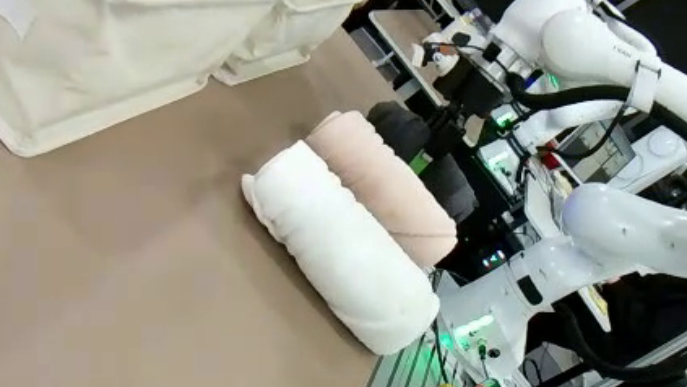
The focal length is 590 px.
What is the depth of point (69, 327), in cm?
30.0
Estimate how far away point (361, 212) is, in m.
0.530
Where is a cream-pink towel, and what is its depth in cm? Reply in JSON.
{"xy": [382, 182], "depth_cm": 66.5}
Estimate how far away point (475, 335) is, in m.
1.051
